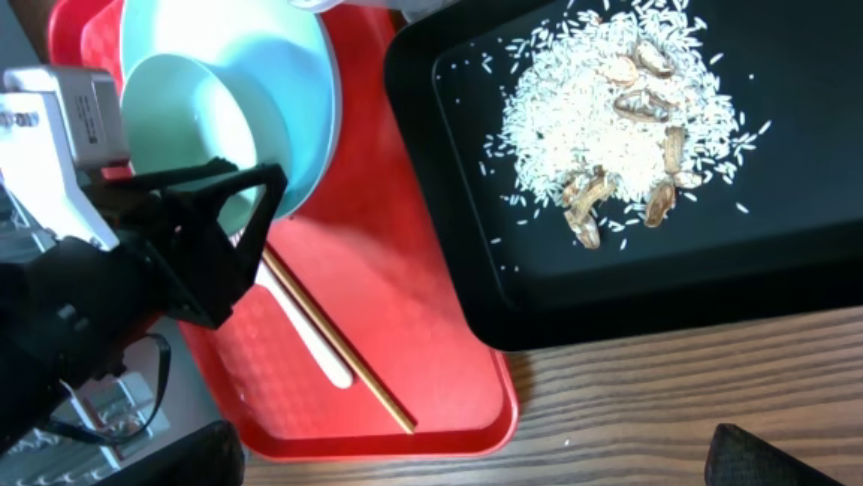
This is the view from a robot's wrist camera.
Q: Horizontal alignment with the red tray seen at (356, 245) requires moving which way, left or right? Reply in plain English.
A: Left, judging by the image.
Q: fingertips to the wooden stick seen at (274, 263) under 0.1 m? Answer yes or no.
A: No.
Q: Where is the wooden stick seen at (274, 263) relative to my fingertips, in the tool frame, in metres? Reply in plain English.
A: Move 0.156 m left, 0.082 m down and 0.270 m forward.
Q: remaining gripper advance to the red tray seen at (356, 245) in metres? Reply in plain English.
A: That'd be 0.251 m.
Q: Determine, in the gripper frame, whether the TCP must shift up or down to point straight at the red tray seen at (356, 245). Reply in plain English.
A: To aim directly at the red tray seen at (356, 245), the end effector must shift, in its own frame, down.
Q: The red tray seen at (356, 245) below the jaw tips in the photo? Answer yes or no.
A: No.
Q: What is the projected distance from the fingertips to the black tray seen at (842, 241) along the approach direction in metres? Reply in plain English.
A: Roughly 0.153 m.
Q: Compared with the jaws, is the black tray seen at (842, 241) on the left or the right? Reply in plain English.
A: Right, judging by the image.
